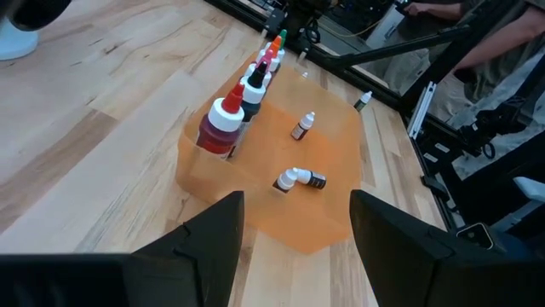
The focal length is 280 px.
Operator: Distance, please: fingertips to the translucent orange tray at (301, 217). Reply in plain English.
Robot: Roughly 0.145 m.
Operator: Please say if the small white bottle at (301, 128) is on the left or right of the tool. Reply in plain English.
Robot: Right, as far as I can tell.
Operator: Along the approach direction, how far must the gripper still advance to reach the small white bottle at (301, 128)? Reply in plain English.
Robot: Close to 0.305 m.
